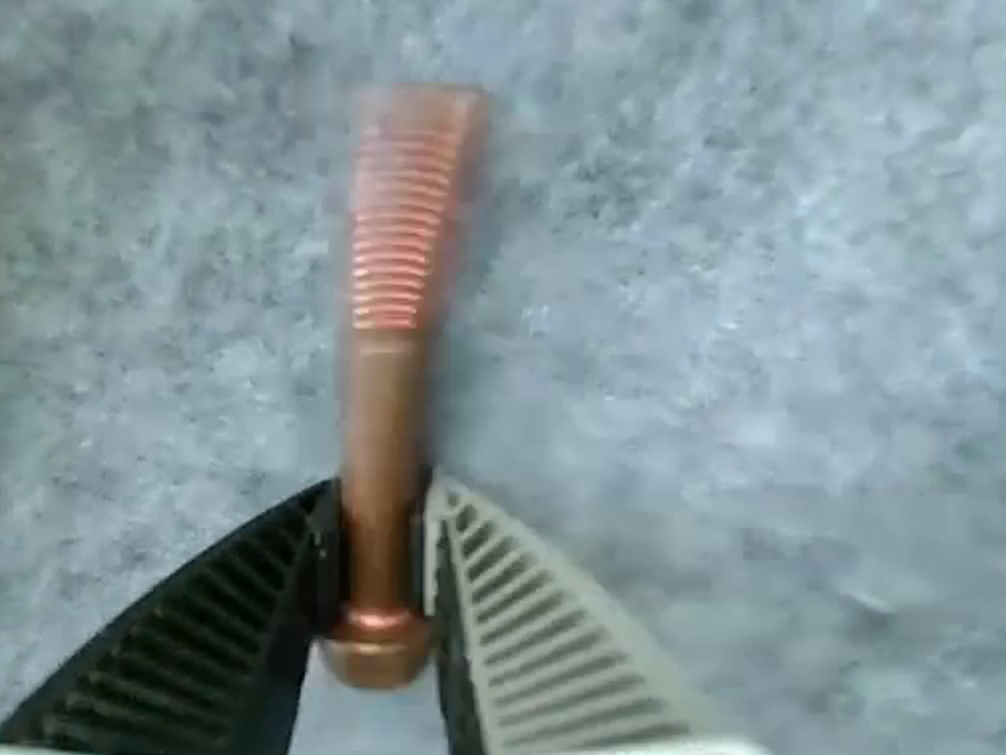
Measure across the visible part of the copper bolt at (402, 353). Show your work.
True size ≈ 7.5 cm
Edge pixels: (378, 689), (422, 87)
Size in the image = √((422 − 378)² + (689 − 87)²) = 604 px
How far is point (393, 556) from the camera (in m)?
0.115
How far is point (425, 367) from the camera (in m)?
0.105
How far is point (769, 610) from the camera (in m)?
0.118
